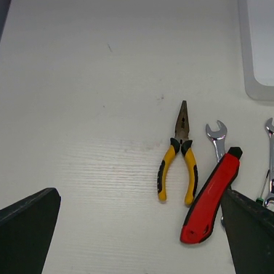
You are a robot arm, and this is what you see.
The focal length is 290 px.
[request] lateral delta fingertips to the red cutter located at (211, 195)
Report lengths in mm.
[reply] In the left-right direction, the red cutter located at (211, 195) is displaced from the claw by 87mm to the right.
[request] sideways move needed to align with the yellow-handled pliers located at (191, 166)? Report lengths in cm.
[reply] Centering the tool tip on the yellow-handled pliers located at (191, 166) calls for a sideways translation of 6.3cm to the right.
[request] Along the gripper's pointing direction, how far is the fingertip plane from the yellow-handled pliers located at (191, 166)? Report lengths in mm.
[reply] Moving straight along its axis, the tool tip reaches the level of the yellow-handled pliers located at (191, 166) after 174mm.
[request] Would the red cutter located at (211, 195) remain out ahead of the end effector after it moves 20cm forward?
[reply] No.
